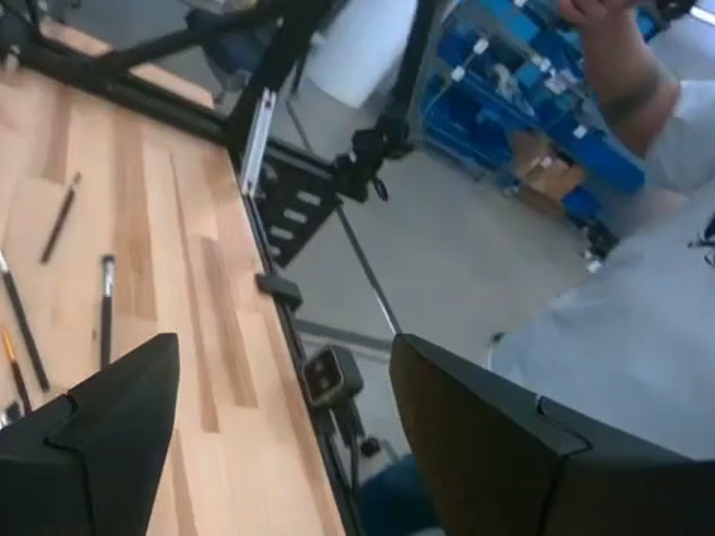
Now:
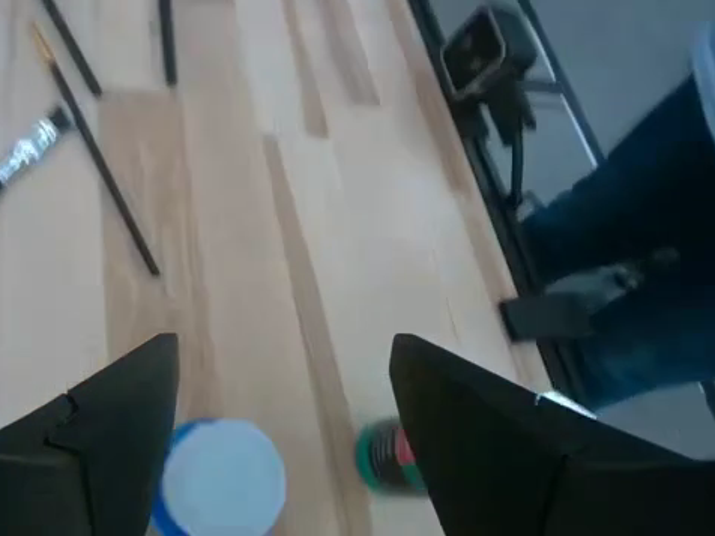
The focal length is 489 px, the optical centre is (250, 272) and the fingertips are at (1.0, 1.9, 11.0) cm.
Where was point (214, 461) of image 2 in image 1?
out of view
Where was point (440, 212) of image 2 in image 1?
[299, 498]
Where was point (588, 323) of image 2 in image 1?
out of view
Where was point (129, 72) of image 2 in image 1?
[73, 370]
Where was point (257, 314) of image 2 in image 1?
out of view
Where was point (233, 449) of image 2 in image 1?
out of view
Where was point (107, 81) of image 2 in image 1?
[54, 377]
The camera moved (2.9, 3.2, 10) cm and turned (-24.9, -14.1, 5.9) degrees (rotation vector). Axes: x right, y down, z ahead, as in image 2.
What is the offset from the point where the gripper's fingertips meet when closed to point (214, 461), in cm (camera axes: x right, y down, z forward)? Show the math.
In image 1: out of view, so can't triangulate
Depth by eye ≈ 12.0 cm
Right of the camera = (x − centre x) × depth ÷ focal length = (214 − 250) × 12.0 ÷ 489 = -0.9 cm
Down from the camera = (y − centre y) × depth ÷ focal length = (461 − 272) × 12.0 ÷ 489 = 4.6 cm
Offset = (right, down, depth) − fingertips = (-0.9, 4.6, 12.0) − (1.0, 1.9, 11.0) = (-1.9, 2.7, 1.0) cm
Between the fingers? no
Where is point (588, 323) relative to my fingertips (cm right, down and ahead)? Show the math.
In image 1: out of view, so can't triangulate
Depth by eye ≈ 28.4 cm
Right of the camera ≈ 19.9 cm
Down from the camera ≈ 3.0 cm
Offset = (right, down, depth) − fingertips = (19.9, 3.0, 28.4) − (1.0, 1.9, 11.0) = (18.9, 1.1, 17.4) cm
Between the fingers? no
